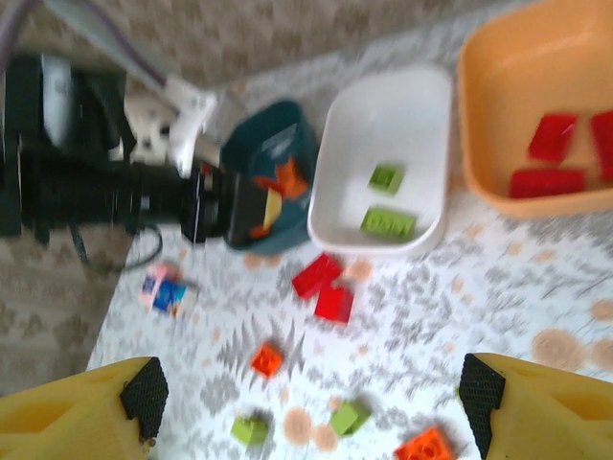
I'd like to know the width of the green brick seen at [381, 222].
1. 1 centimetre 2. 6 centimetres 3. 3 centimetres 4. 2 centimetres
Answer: 3
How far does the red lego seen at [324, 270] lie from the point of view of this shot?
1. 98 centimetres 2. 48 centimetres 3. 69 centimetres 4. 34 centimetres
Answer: 2
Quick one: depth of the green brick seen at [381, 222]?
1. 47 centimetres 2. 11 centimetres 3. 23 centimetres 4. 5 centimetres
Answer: 1
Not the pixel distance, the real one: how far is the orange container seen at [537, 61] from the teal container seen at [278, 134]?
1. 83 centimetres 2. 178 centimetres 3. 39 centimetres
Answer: 3
